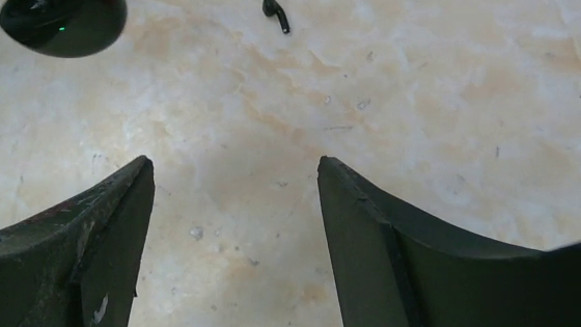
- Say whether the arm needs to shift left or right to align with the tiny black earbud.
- right
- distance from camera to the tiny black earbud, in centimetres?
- 31.3 centimetres
